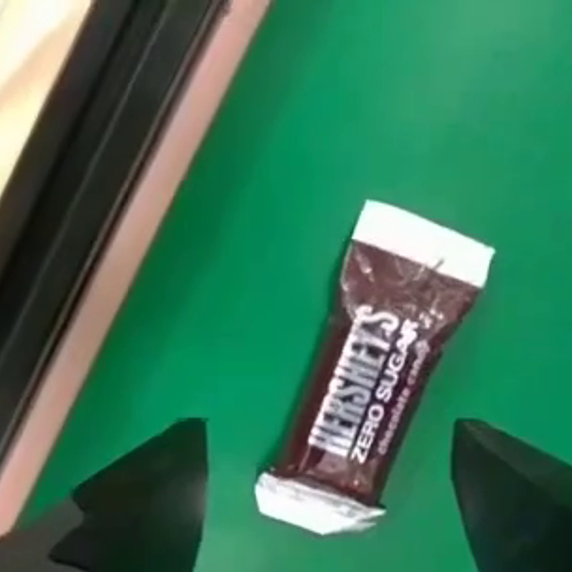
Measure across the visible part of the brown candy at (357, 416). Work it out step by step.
Real size ~ 7.8 cm
Opposite edges: (314, 530), (431, 223)
Size in the image = sqrt((431 - 314)**2 + (530 - 223)**2) = 329 px
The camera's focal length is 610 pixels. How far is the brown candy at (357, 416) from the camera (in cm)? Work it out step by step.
Depth = focal length * real size / size in the image = 610 * 7.8 / 329 = 14.5 cm
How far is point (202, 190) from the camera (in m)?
0.14
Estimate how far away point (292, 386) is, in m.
0.14
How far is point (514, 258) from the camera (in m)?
0.14
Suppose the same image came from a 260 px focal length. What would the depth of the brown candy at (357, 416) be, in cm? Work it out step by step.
Depth = focal length * real size / size in the image = 260 * 7.8 / 329 = 6.2 cm
